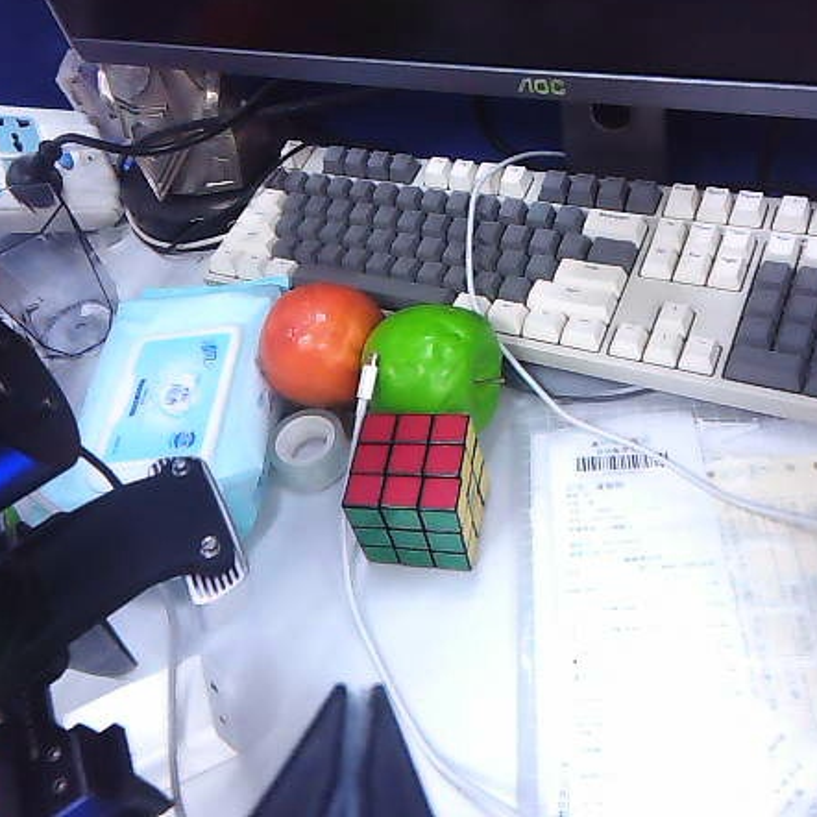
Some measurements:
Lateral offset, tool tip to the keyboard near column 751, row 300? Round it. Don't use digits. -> seventeen centimetres right
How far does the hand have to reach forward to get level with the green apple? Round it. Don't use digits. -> thirty-two centimetres
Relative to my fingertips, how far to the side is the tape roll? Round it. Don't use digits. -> seven centimetres left
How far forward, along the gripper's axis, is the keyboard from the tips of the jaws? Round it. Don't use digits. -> thirty-five centimetres
